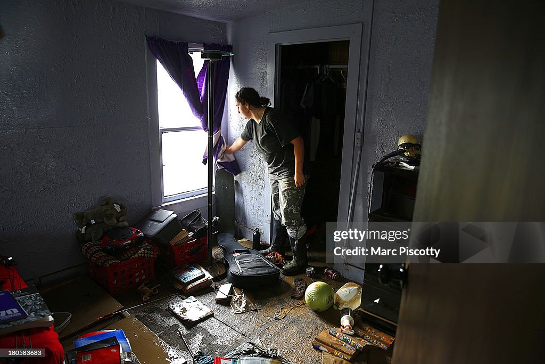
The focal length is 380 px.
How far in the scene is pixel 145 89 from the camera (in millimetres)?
3434

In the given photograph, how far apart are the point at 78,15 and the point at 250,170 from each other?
2093mm

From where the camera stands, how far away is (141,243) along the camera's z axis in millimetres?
3299

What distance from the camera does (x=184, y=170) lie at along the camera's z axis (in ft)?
13.3

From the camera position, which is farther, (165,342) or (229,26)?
(229,26)

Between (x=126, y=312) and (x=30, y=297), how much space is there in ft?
3.05

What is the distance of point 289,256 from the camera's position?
154 inches

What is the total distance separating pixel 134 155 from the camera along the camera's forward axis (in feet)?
11.4

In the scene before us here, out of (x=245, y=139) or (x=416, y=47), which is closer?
(x=416, y=47)

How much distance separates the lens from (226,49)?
396 cm

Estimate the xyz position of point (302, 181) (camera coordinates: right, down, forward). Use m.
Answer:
(0.26, 0.00, 3.37)

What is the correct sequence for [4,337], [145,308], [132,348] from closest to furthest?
[4,337]
[132,348]
[145,308]

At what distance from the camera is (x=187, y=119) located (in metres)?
3.93

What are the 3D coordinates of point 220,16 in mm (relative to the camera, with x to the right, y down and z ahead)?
(-503, -1604, 3678)

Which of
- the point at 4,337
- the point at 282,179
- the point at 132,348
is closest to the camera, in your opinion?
the point at 4,337

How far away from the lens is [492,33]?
66 cm

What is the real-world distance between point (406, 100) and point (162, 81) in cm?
224

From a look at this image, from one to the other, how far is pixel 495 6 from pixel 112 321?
9.58ft

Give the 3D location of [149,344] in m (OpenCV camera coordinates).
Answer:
(-0.81, 1.06, 2.49)

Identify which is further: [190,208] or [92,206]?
[190,208]

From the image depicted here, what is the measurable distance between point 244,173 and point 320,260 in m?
1.25

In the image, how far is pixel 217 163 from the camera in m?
4.05

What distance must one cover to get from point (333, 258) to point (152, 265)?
171cm
